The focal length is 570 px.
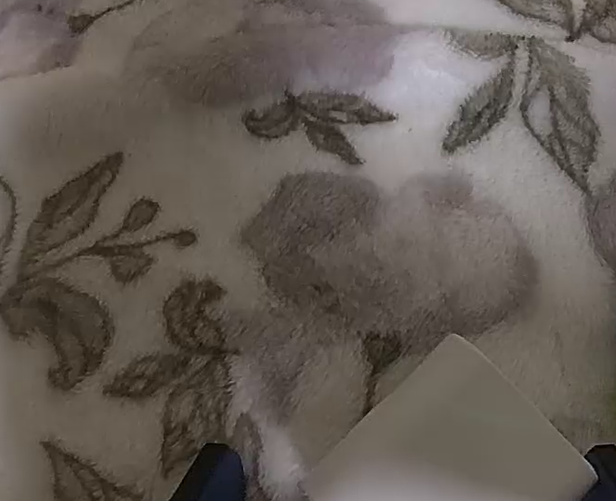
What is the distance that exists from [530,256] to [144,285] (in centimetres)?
9.3

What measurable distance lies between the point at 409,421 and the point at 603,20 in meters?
0.135

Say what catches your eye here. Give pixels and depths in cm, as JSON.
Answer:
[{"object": "floral blanket", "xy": [129, 243], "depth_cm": 13.7}, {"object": "white charger block", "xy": [450, 484], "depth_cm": 9.4}]

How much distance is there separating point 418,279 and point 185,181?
0.062 metres

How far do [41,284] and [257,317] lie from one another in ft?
0.189

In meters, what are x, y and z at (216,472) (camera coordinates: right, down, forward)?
(-0.019, 0.042, 0.103)

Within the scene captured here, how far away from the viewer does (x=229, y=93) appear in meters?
0.147

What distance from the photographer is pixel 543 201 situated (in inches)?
5.26

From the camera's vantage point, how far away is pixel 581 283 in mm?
127

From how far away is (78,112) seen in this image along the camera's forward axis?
14.8 cm

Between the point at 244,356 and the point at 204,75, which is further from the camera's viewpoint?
the point at 204,75

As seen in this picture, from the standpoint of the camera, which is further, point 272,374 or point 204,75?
point 204,75

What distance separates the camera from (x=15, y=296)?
134mm

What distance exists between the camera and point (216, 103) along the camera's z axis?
146 millimetres

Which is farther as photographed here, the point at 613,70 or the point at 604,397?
the point at 613,70

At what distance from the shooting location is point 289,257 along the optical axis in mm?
133

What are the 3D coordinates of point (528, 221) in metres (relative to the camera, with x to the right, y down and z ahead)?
(0.053, -0.008, 0.132)

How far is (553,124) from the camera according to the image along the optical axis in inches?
5.48
